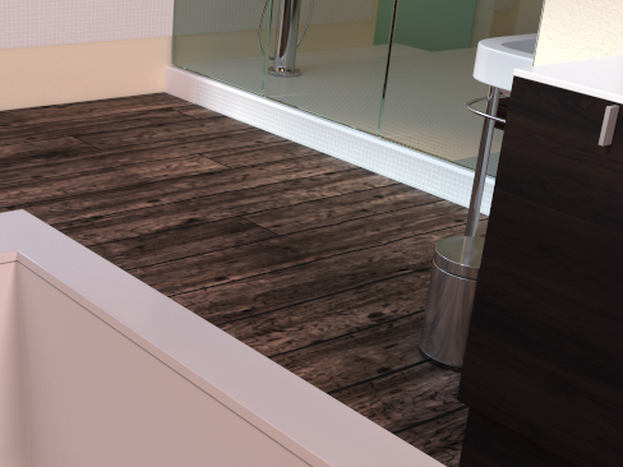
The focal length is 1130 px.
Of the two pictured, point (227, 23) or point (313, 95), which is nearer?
point (313, 95)

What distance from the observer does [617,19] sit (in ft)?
7.16

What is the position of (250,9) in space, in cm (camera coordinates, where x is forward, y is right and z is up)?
(464, -25, 92)

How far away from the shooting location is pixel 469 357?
83.9 inches

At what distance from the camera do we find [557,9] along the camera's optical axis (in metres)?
2.28

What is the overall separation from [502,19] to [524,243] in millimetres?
1879

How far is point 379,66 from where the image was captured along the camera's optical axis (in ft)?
13.6

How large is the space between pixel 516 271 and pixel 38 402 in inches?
34.8

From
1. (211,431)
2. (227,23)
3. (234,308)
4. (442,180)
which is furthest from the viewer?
(227,23)

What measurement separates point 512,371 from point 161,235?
63.9 inches

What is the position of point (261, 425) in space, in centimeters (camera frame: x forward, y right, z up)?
(114, -5, -19)

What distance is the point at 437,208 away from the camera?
12.8 ft

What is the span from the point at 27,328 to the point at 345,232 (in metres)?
2.14

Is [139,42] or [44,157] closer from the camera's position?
[44,157]

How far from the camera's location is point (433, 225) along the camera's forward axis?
3.73 meters

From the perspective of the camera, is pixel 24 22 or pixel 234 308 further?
pixel 24 22

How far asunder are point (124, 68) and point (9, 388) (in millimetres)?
3611

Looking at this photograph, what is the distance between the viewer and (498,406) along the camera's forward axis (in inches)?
82.8

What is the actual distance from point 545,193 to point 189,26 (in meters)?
3.32

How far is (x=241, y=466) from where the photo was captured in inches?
46.5

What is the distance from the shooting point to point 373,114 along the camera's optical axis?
422 centimetres

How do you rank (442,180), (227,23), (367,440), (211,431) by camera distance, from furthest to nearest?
(227,23) → (442,180) → (211,431) → (367,440)

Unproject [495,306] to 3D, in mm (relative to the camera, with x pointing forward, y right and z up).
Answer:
(2051, 330, -132)
